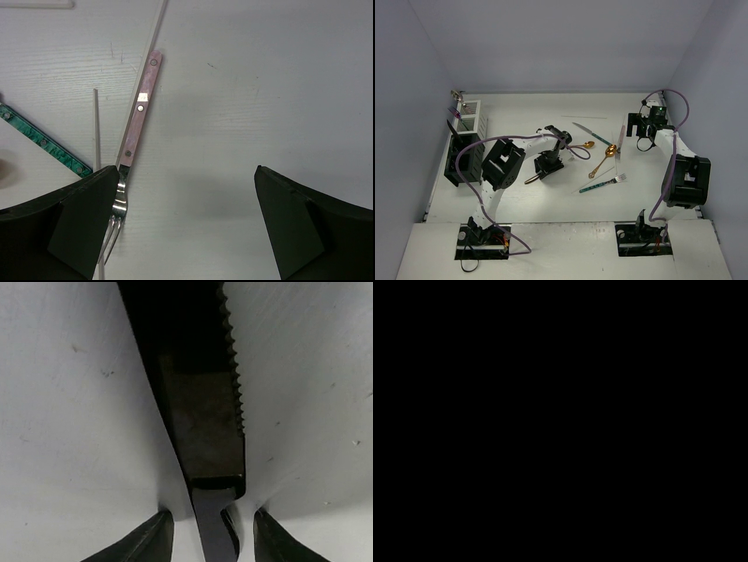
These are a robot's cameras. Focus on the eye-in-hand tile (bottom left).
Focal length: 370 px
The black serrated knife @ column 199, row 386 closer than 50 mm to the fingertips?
No.

